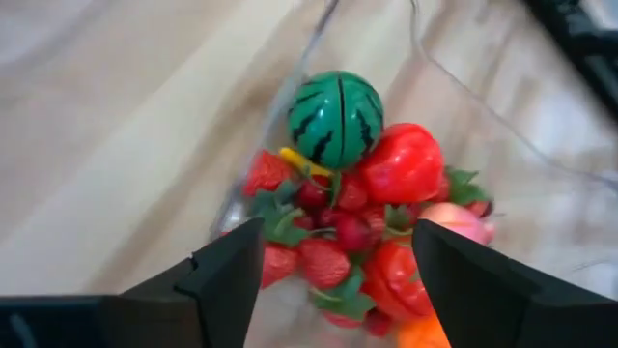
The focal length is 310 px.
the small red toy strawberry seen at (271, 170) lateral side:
left
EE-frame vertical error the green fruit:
2.5 centimeters up
